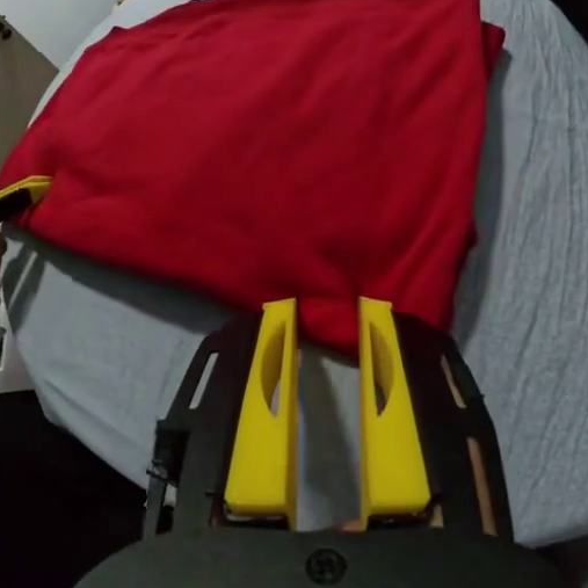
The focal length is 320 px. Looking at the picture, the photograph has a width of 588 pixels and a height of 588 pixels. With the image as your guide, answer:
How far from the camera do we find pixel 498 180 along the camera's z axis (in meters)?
0.156

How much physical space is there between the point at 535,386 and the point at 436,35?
0.744 feet

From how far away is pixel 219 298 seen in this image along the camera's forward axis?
183mm

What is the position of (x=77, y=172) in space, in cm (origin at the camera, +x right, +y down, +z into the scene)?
(-19.6, -11.1, 24.8)

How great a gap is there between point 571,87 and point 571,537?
0.299 m

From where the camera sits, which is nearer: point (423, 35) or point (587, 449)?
point (587, 449)

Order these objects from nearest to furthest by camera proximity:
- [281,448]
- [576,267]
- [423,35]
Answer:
[281,448] < [576,267] < [423,35]

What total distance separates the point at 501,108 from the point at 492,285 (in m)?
0.129

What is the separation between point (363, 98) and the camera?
16.8 centimetres

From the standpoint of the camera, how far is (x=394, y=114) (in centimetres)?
16.4

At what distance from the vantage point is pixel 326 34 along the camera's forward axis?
7.51 inches

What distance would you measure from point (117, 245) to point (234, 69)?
0.159 meters

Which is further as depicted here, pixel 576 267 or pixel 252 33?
pixel 252 33

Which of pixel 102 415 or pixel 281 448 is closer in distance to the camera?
pixel 281 448

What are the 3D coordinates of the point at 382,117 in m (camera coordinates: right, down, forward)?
(0.047, -0.101, 0.165)

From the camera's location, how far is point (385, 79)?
16.8cm

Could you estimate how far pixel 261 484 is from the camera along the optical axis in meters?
0.061

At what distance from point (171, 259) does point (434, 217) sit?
0.150 meters

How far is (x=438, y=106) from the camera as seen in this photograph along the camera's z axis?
6.20 inches

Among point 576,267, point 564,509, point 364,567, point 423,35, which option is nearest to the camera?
point 364,567

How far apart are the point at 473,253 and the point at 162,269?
179 mm

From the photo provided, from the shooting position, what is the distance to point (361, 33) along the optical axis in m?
0.183

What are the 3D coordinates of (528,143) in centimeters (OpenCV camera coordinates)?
(14.2, -9.8, 15.6)
